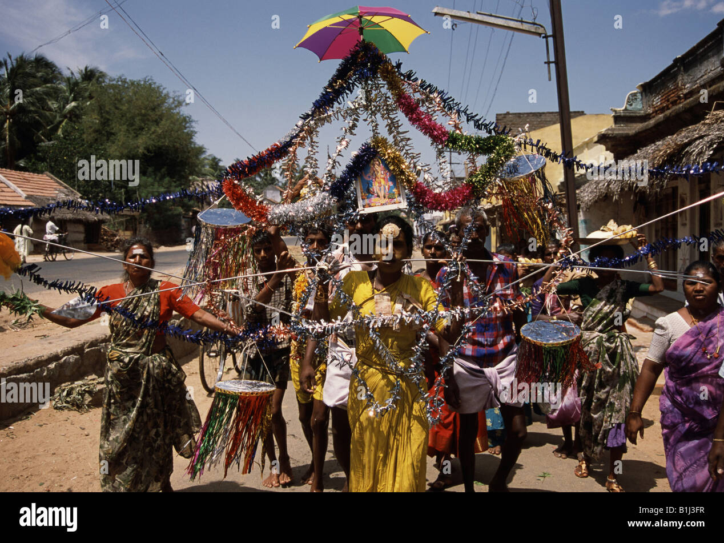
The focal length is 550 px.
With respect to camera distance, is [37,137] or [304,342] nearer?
[304,342]

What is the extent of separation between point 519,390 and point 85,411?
4489 millimetres

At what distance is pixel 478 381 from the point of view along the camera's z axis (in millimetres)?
3812

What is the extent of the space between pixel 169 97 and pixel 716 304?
1830 inches

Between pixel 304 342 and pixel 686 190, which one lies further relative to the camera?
pixel 686 190

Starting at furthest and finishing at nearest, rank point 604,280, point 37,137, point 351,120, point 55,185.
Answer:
point 37,137 > point 55,185 > point 604,280 > point 351,120

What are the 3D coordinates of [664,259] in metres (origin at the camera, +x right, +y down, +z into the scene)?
(6.38, -0.25, 11.59)

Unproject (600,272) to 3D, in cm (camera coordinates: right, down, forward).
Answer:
(186, 1, 427)

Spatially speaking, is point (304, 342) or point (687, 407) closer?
point (687, 407)

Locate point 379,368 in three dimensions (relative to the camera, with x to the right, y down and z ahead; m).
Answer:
(0.10, 0.54, 3.06)

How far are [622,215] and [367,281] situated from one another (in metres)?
11.2

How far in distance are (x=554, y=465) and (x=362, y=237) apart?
8.92 ft

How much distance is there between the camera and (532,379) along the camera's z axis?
12.1 ft

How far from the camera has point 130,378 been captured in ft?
11.5

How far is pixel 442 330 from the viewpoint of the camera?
3.16 m

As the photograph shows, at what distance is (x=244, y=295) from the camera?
368 cm

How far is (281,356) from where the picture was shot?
438cm

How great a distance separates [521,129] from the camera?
4043mm

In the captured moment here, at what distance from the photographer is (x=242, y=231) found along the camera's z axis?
433 centimetres

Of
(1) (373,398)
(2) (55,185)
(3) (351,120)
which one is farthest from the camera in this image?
(2) (55,185)

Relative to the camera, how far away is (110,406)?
350 cm

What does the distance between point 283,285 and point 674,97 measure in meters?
9.63

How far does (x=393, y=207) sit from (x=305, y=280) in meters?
1.13
